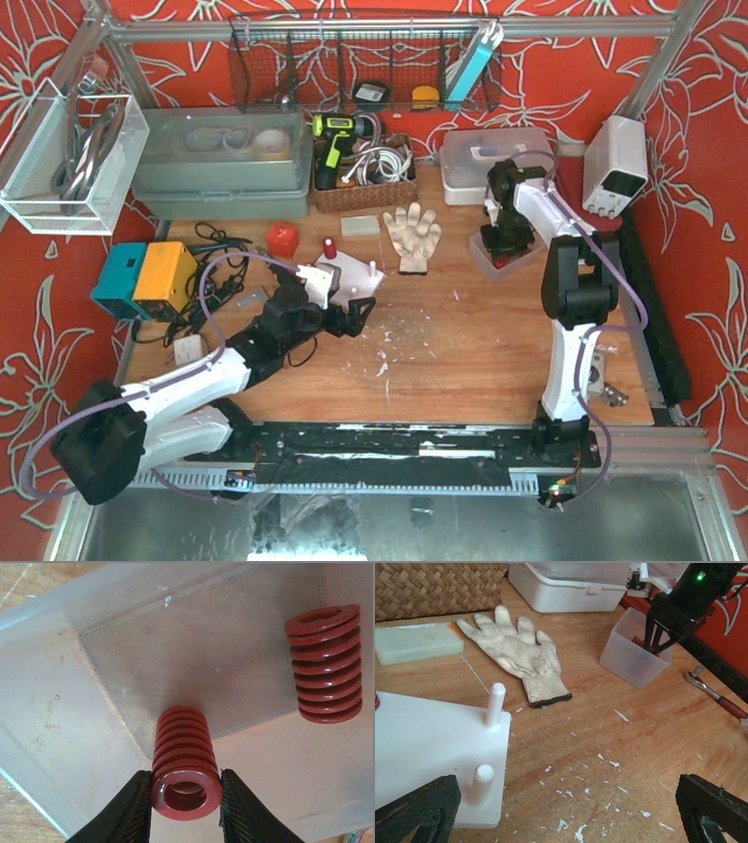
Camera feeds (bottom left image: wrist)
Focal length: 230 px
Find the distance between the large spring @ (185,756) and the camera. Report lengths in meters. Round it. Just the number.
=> 0.09
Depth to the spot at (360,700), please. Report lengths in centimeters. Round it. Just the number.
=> 11
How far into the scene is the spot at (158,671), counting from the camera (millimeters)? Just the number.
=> 126
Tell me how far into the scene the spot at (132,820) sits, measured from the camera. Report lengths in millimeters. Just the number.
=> 64
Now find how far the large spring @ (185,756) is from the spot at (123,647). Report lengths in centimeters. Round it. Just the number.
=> 7
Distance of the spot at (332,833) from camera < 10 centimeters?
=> Nope.
